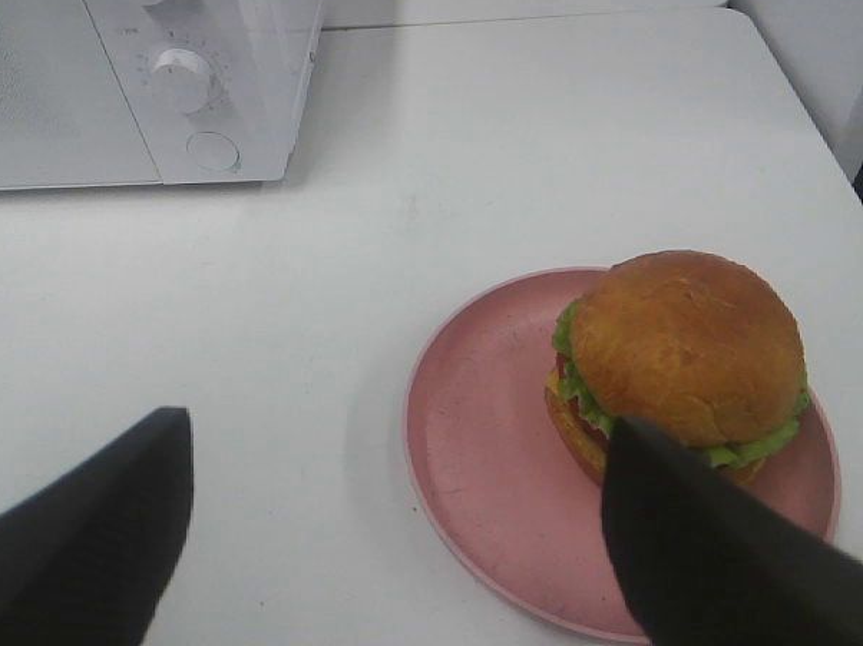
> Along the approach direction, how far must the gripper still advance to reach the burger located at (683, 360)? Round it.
About 17 centimeters.
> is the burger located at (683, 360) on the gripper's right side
yes
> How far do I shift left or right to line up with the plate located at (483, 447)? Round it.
I'd say 5 centimeters right.
